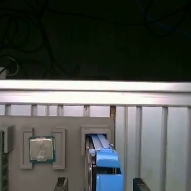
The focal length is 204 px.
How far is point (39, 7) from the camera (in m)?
1.135
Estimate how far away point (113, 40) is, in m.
1.143
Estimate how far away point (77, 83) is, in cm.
30.8
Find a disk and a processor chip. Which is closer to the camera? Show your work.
Disk: at (108, 189), depth: about 15.2 cm
Processor chip: at (41, 149), depth: about 29.0 cm
Depths: 15.2 < 29.0
Closer to the camera: disk
